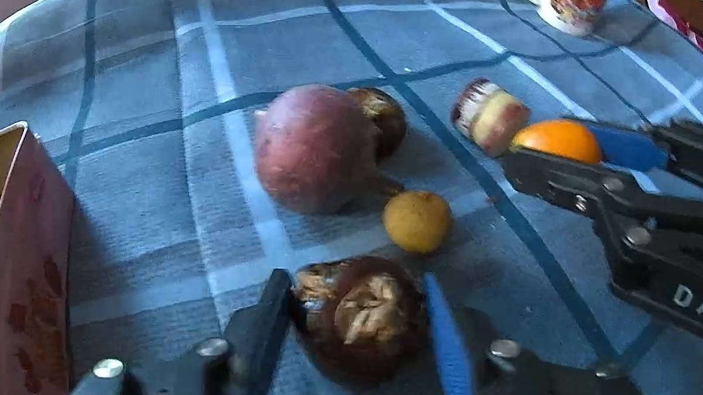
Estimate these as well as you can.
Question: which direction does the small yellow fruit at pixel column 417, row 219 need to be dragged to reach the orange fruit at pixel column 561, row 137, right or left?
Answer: Right

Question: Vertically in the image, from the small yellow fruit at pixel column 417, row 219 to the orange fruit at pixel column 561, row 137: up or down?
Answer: Up

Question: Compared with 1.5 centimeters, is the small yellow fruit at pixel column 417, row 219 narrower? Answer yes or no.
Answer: No

